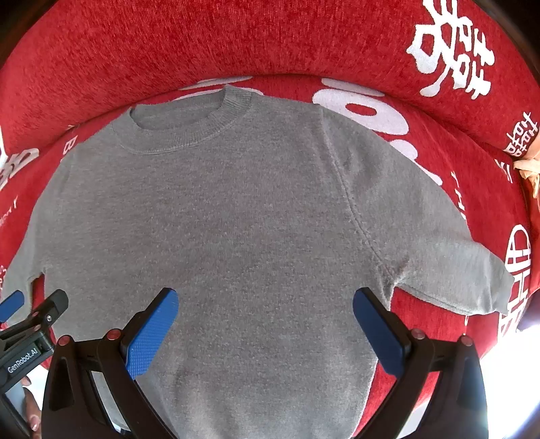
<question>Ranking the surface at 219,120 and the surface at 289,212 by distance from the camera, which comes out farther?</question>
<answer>surface at 219,120</answer>
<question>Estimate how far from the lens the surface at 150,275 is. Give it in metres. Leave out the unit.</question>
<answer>0.149</answer>
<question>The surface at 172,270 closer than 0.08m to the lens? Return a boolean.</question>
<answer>False</answer>
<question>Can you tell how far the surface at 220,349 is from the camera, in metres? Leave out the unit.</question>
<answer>0.137</answer>
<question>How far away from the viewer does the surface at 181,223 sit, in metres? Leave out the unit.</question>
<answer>0.158</answer>
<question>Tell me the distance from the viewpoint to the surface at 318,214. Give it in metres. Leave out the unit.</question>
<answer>0.157</answer>
